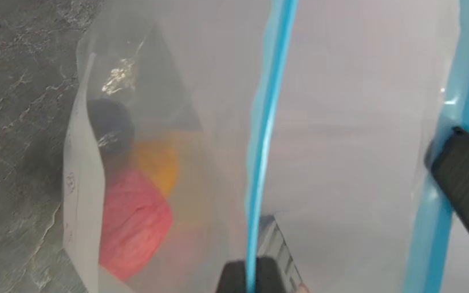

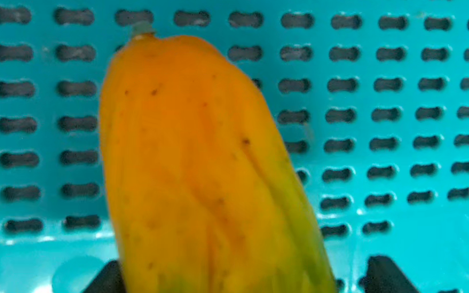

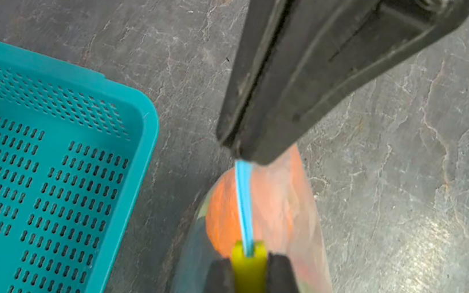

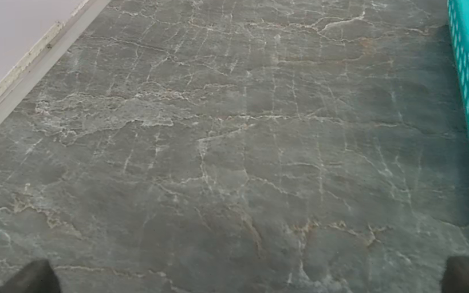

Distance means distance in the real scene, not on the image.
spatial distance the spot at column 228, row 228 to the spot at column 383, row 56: 15.5 centimetres
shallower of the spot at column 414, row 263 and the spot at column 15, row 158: the spot at column 414, row 263
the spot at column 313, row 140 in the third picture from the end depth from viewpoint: 11.9 centimetres
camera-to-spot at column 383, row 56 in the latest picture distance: 26.3 centimetres
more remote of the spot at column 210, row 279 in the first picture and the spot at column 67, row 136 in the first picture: the spot at column 67, row 136 in the first picture
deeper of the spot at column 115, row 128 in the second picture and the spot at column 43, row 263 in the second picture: the spot at column 43, row 263 in the second picture
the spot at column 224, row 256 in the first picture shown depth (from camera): 30.8 centimetres
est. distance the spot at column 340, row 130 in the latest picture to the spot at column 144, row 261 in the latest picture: 12.6 centimetres
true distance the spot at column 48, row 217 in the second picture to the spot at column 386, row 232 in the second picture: 10.5 centimetres
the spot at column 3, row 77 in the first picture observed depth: 33.5 centimetres
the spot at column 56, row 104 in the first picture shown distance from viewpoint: 37.3 centimetres
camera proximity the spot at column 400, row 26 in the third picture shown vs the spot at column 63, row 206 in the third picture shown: the spot at column 400, row 26 in the third picture shown
